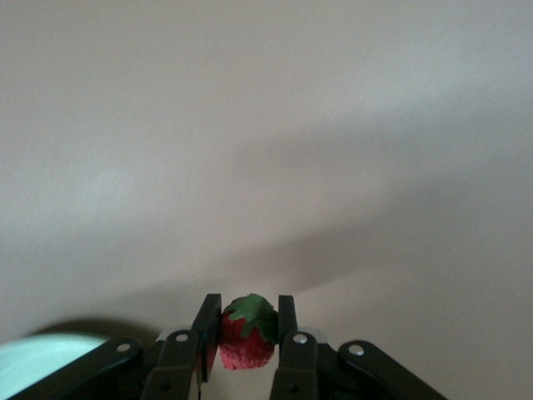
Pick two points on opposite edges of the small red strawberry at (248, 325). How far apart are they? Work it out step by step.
Real span: about 3.3 cm
Edges: (248, 294), (248, 368)
Span in the image = 368 - 294 = 74 px
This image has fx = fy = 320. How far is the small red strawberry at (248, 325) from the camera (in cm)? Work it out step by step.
Depth = focal length * real span / span in the image = 320 * 3.3 / 74 = 14.3 cm
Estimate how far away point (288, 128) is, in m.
0.228
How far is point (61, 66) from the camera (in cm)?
21.6
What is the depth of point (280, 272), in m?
0.239
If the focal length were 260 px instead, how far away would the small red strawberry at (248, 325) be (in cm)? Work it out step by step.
Depth = focal length * real span / span in the image = 260 * 3.3 / 74 = 11.6 cm
